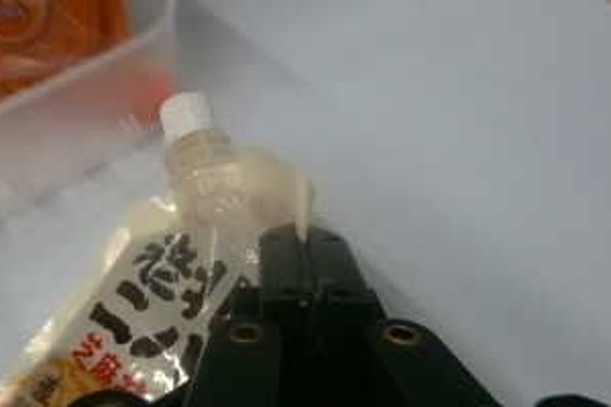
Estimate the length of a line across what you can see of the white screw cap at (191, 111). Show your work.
True size ~ 1.6 cm
Opposite edges: (162, 123), (208, 105)
Size in pixels = sqrt((208 - 162)**2 + (123 - 105)**2) = 49 px
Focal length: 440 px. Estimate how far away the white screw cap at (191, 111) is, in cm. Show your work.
Distance from the camera = focal length * true size / size in pixels = 440 * 1.6 / 49 = 14.4 cm
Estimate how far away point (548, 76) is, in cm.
20.2
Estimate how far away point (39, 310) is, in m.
0.16
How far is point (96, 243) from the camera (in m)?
0.18
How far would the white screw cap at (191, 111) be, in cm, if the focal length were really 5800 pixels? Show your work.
Distance from the camera = focal length * true size / size in pixels = 5800 * 1.6 / 49 = 189.4 cm
